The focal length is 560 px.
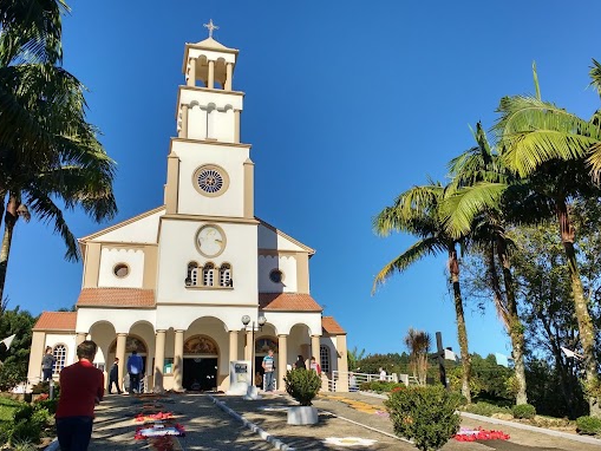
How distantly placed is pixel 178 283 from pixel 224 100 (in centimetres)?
1147

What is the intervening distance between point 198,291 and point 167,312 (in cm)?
186

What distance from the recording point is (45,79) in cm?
1244

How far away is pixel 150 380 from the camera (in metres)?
27.5

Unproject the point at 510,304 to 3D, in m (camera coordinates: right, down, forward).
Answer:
(6.78, 2.53, 17.85)

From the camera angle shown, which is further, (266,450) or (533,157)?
(533,157)

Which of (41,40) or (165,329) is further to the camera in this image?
(165,329)

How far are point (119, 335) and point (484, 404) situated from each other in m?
17.2

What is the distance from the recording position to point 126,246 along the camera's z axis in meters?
30.2

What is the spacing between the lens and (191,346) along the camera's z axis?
29.5m

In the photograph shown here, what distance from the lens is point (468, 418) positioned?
16.2 metres

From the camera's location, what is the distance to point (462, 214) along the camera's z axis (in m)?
14.5

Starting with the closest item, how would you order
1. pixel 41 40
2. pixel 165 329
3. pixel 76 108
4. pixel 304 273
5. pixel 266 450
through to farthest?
1. pixel 266 450
2. pixel 41 40
3. pixel 76 108
4. pixel 165 329
5. pixel 304 273

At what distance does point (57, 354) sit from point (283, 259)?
13.1m

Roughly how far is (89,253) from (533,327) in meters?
23.6

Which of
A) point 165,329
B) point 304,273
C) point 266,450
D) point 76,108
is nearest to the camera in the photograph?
point 266,450

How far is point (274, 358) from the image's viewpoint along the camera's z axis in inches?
1217

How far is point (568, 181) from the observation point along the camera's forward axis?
14.7m

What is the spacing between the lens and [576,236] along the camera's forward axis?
2532 cm

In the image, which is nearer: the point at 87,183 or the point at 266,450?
the point at 266,450

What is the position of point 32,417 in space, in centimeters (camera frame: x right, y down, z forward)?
(-541, 388, 1133)

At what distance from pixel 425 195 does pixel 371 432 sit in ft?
34.2

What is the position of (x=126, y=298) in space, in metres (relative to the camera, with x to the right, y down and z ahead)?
(-8.67, 3.63, 27.94)
